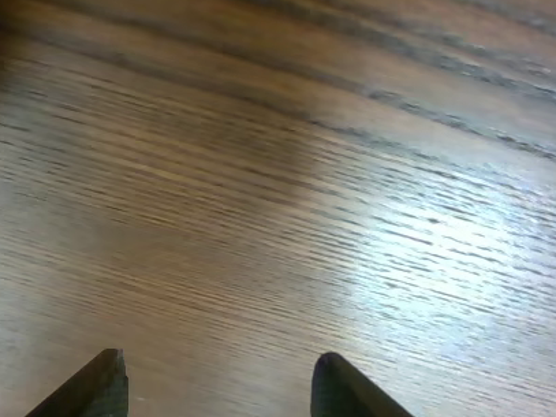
i need the depth for the spot at pixel [415, 141]
Tell me briefly. Answer: 0.100 metres or so.
Check whether the distance from the camera to the spot at pixel [246, 378] exceeds 0.09 metres. Answer: yep
Figure out whether the spot at pixel [295, 382] or the spot at pixel [226, 0] is nearer the camera. Tell me briefly. Answer: The spot at pixel [226, 0], I think.
the spot at pixel [373, 328] vs the spot at pixel [108, 203], which is further away
Tell me briefly. Answer: Farther: the spot at pixel [373, 328]
